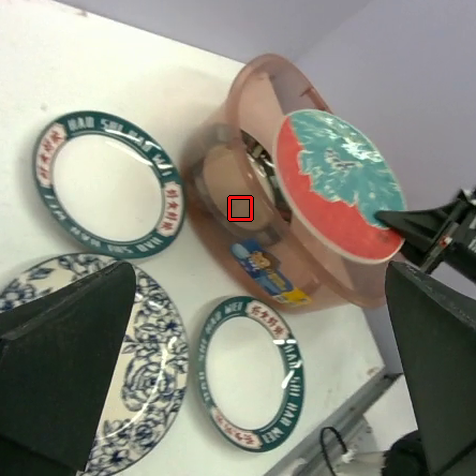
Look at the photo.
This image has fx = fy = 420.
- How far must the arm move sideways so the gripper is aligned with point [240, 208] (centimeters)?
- 3.8 centimetres left
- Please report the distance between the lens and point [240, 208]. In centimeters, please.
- ~53.5 centimetres
